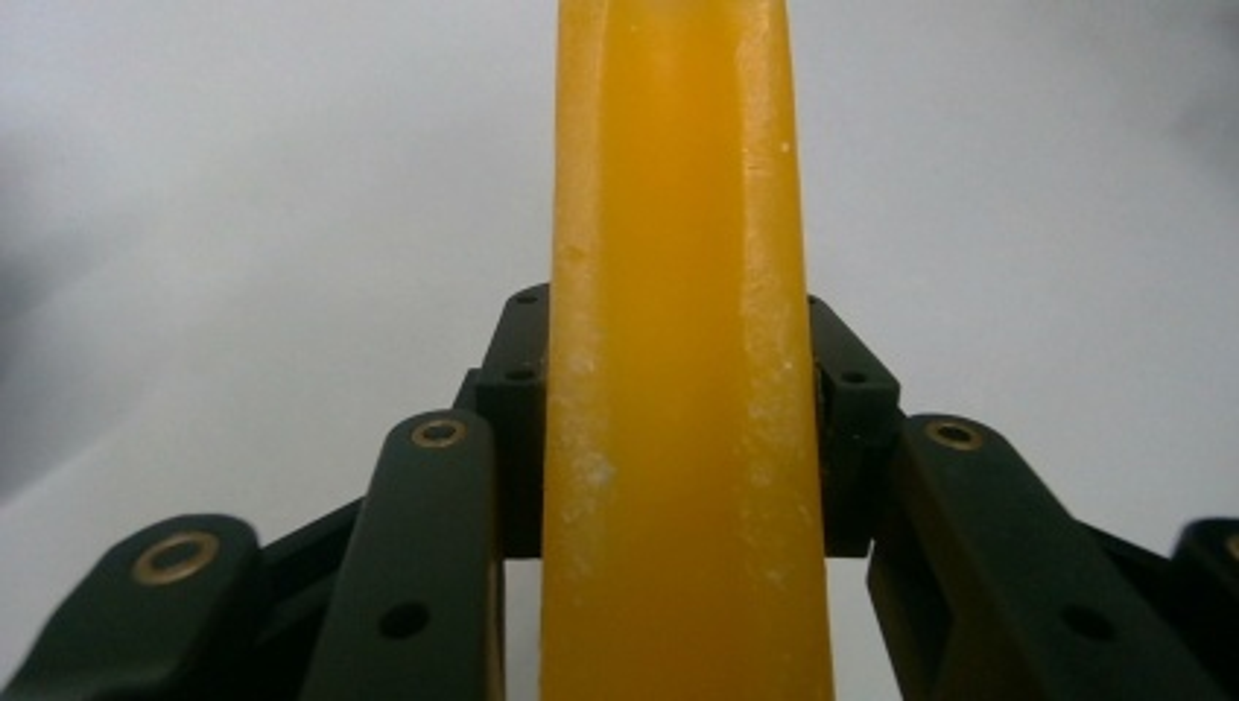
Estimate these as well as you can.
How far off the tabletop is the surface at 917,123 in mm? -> Around 0 millimeters.
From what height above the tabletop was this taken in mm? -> Around 195 millimeters.
